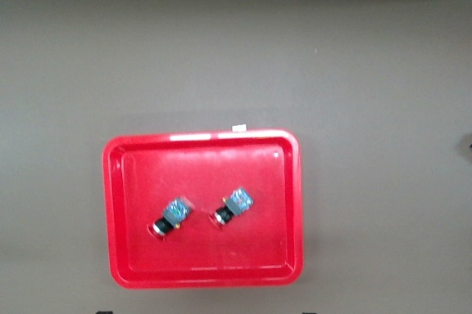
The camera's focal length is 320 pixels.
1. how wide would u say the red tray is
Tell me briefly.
It measures about 32.9 centimetres.
